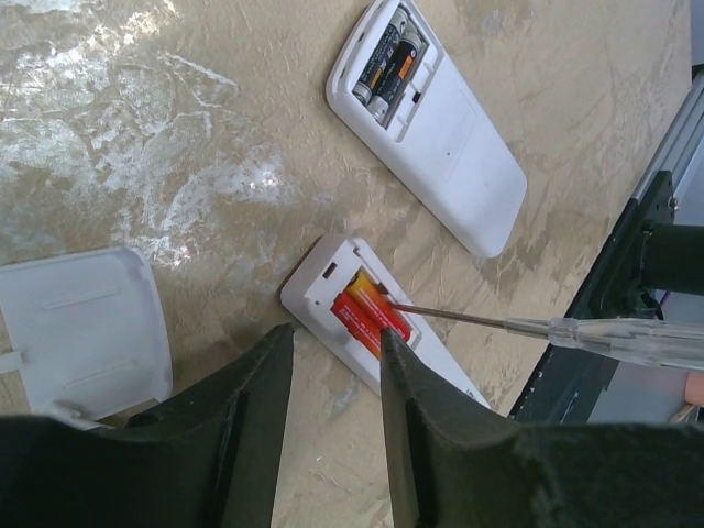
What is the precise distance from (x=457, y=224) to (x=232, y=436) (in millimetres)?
162

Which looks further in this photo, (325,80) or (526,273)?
(526,273)

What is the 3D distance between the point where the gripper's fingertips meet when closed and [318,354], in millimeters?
35

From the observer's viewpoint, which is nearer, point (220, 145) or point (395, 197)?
point (220, 145)

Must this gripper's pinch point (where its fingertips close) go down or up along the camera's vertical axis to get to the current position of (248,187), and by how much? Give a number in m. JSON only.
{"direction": "up", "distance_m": 0.052}

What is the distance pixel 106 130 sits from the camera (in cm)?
11.8

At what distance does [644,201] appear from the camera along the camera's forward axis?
41.9cm

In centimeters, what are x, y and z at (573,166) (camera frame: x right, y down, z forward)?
(16.0, -7.5, 31.8)

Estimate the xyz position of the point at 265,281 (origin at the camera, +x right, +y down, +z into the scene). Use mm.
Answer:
(-34, 5, 158)

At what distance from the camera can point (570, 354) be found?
1.150ft

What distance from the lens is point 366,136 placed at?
170 mm

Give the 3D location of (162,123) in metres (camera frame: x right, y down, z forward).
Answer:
(-0.059, -0.043, 0.127)

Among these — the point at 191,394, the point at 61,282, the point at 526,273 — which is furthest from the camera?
the point at 526,273

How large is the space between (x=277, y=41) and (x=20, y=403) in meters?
0.135

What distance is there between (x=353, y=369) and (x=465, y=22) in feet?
0.586

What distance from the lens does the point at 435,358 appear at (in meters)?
0.200

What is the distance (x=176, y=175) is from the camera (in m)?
0.132

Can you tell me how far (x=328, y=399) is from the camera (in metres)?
0.187

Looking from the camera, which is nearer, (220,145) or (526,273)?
(220,145)

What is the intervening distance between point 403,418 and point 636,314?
0.430 meters

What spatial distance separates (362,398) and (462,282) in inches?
3.46

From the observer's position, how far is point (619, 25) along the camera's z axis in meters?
0.341

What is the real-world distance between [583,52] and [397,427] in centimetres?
32.6

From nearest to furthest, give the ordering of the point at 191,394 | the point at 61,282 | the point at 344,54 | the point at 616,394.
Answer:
the point at 191,394, the point at 61,282, the point at 344,54, the point at 616,394

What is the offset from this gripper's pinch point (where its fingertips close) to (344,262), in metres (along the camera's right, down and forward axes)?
(0.003, -0.026, 0.010)

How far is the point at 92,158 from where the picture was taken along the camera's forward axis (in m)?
0.117

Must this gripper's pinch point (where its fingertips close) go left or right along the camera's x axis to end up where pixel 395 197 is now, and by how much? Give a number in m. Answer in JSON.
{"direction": "right", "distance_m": 0.025}
